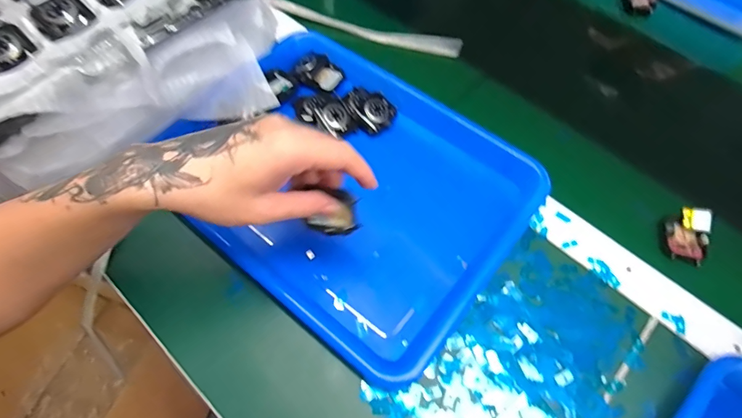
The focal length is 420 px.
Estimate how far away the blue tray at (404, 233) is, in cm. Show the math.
Edges: (261, 62), (525, 231)
Real size ≈ 30.8 cm
Size in the image = √((525 - 261)² + (231 - 62)²) = 313 px
Depth = focal length · real size / size in the image = 420 · 30.8 / 313 = 41.3 cm
